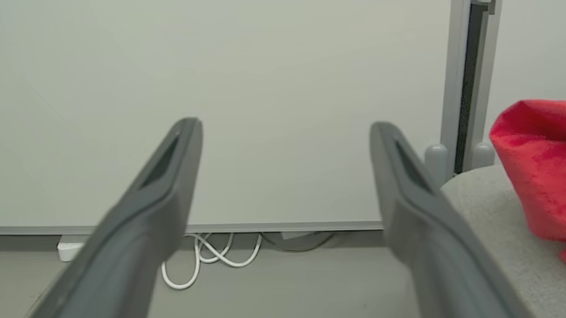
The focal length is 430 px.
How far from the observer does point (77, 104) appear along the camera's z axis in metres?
0.76

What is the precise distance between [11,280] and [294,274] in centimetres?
56.6

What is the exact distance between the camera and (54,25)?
27.32 inches

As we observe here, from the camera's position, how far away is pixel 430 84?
0.71 metres

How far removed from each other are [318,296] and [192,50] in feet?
1.60

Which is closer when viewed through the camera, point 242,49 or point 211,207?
point 242,49

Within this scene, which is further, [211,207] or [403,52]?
[211,207]

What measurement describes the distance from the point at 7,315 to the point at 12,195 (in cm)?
22.6

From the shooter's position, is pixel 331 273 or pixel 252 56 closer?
pixel 252 56

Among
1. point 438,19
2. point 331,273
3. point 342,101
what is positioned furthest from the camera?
point 331,273

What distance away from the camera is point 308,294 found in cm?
80.1

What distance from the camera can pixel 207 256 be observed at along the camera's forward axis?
0.91 metres

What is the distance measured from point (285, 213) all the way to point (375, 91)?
0.30 meters

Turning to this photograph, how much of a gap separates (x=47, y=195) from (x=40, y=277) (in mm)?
166

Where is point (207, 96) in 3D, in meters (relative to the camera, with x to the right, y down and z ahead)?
(-0.132, -0.109, 0.739)

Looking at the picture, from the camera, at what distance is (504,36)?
658 mm

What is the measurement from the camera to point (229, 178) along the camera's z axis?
0.82m

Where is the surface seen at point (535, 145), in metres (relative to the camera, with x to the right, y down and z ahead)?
(0.194, -0.010, 0.326)

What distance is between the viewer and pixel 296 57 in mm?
695

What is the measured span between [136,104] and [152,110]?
0.03 m

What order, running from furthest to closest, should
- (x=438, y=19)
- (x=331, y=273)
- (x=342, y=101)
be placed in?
(x=331, y=273) → (x=342, y=101) → (x=438, y=19)

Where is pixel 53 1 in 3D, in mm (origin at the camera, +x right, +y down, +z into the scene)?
(-376, -257, 674)

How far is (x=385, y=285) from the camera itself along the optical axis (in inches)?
31.95
